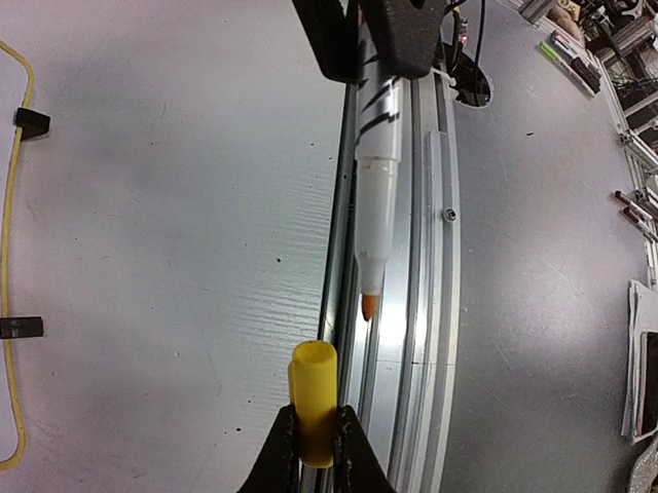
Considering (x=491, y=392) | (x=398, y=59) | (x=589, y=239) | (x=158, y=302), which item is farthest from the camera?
(x=589, y=239)

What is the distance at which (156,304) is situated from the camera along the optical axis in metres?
0.213

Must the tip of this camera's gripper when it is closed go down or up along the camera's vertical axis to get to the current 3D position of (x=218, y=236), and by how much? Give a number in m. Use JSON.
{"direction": "up", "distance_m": 0.054}

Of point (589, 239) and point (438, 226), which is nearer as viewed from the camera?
point (438, 226)

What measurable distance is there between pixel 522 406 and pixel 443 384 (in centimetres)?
10.2

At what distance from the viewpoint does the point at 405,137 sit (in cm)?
29.5

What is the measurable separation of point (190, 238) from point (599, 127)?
0.631 meters

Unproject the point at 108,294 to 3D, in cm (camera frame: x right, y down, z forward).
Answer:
(-14.2, 3.6, 20.5)

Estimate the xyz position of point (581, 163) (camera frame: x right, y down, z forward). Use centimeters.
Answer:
(36.2, -10.6, 38.4)

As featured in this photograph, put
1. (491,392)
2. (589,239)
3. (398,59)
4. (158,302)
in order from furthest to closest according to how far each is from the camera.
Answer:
(589,239) → (491,392) → (158,302) → (398,59)

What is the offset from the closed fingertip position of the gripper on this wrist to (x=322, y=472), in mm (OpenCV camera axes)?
(1, 113, 117)

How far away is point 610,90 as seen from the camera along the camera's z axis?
52.1 cm

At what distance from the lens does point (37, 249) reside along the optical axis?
0.195 meters

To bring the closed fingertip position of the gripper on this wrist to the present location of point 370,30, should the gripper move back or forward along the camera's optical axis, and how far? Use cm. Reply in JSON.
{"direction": "back", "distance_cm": 3.4}

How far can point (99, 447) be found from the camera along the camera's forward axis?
6.85 inches

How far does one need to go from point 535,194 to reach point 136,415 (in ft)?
1.363

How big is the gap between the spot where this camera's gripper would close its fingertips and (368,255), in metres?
0.054

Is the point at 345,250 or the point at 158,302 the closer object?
the point at 158,302

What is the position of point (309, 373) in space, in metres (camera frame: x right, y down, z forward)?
(-0.002, 0.031, 0.078)

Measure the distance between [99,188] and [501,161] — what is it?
0.368 m

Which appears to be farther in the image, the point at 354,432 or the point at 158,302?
the point at 158,302

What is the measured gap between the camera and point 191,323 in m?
0.217

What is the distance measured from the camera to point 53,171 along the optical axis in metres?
0.212

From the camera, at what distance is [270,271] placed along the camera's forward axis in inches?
9.49

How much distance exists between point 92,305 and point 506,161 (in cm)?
39.3

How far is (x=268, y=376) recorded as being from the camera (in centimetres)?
22.2
